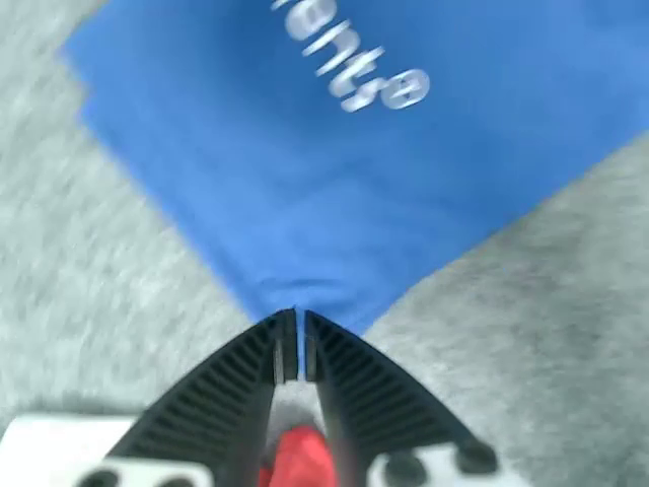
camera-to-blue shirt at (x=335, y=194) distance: 193 millimetres
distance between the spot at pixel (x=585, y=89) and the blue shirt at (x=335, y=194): 103 millimetres
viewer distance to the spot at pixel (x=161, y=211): 201 millimetres
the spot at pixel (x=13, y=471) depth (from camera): 217 millimetres
